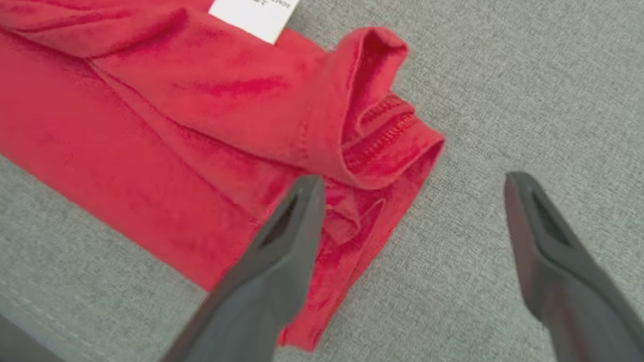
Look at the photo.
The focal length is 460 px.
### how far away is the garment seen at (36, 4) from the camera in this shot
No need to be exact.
180 mm

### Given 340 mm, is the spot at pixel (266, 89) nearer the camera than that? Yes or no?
Yes

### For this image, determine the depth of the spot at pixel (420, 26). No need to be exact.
200 mm

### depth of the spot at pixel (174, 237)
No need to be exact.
190 mm

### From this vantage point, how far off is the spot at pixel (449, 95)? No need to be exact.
194 mm

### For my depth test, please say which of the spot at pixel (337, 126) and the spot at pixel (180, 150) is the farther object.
The spot at pixel (180, 150)

